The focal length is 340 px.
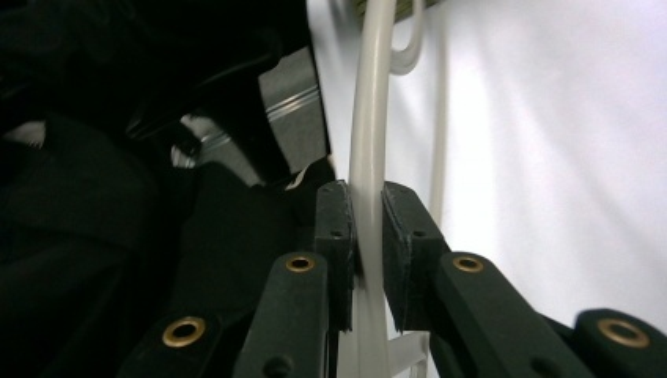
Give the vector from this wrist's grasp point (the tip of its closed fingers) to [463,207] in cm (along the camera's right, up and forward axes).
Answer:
(7.7, -0.3, 11.2)

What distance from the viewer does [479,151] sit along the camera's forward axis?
241 millimetres

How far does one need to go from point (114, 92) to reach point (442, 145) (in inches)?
15.93

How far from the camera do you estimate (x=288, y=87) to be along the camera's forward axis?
1.635 metres

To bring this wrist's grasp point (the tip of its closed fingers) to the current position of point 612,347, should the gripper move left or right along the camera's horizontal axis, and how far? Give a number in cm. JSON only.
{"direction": "right", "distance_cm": 3.4}

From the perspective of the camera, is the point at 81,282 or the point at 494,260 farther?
the point at 81,282

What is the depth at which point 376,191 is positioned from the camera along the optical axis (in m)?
0.102

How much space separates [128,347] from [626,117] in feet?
1.292

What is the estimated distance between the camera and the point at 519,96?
0.824 ft

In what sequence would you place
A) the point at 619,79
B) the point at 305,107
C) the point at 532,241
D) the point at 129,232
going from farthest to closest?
the point at 305,107 > the point at 129,232 > the point at 619,79 > the point at 532,241

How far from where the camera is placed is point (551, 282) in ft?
0.591

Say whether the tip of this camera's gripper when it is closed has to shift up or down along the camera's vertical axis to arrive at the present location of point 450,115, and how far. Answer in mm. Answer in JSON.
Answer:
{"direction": "up", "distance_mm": 67}

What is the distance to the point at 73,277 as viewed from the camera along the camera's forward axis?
0.252m

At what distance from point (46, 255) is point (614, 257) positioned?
361 millimetres

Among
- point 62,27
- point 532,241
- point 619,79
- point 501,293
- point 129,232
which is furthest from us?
point 62,27

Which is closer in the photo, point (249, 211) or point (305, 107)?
point (249, 211)

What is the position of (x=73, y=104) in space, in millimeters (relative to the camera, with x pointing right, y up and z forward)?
(-300, 99, 392)

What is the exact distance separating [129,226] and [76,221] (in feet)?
0.122

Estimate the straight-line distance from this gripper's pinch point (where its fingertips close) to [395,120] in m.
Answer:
0.197

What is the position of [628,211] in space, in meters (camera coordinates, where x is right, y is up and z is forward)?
(0.160, -0.012, 0.182)

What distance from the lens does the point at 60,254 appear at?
0.826 ft

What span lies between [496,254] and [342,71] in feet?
0.806

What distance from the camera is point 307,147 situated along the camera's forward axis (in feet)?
4.430

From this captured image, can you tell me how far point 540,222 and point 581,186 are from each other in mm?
33

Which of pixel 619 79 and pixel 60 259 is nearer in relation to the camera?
pixel 619 79

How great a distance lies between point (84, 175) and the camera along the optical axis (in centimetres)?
29.8

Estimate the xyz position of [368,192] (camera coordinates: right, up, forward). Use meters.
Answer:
(0.011, -0.001, 0.101)
